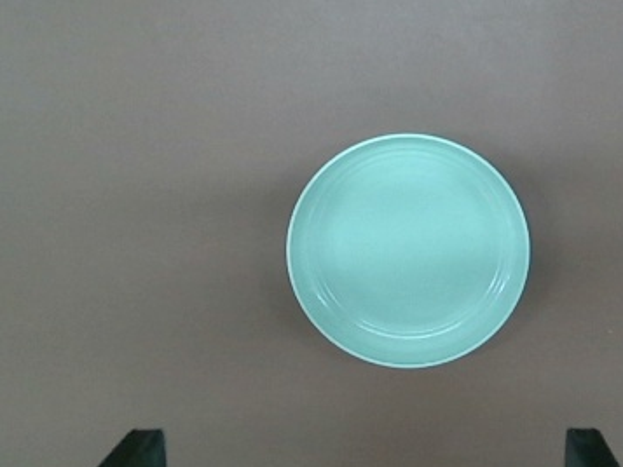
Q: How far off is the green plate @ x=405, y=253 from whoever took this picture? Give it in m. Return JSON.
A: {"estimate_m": 0.568}
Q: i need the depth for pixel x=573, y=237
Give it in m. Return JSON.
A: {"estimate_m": 0.551}
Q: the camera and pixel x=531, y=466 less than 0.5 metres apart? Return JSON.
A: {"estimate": false}
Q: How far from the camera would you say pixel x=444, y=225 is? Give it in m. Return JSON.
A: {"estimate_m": 0.558}
